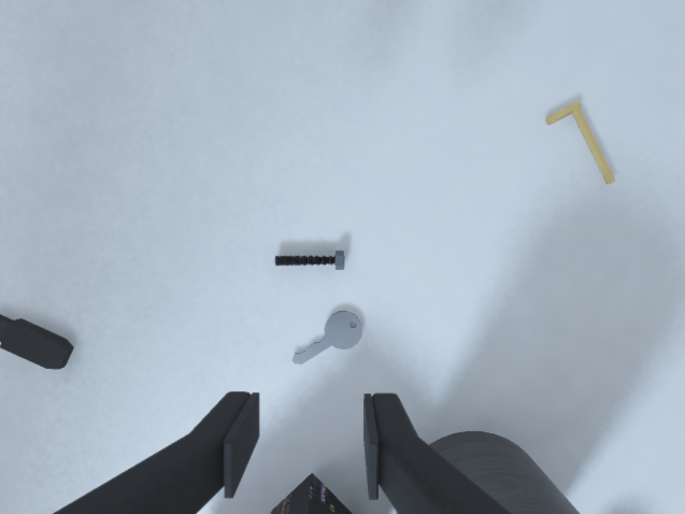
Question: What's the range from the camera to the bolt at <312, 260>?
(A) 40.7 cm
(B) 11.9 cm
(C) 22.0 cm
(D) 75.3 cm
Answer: (C)

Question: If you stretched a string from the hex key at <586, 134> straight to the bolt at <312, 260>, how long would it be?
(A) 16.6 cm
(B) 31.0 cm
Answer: (A)

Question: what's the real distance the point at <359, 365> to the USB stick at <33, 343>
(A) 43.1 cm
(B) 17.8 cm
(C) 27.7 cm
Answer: (B)

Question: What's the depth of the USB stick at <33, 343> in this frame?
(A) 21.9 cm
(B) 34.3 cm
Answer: (A)

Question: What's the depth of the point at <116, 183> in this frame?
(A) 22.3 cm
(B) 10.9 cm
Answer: (A)

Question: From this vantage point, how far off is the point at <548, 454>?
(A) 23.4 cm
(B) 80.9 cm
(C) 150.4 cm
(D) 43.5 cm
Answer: (A)

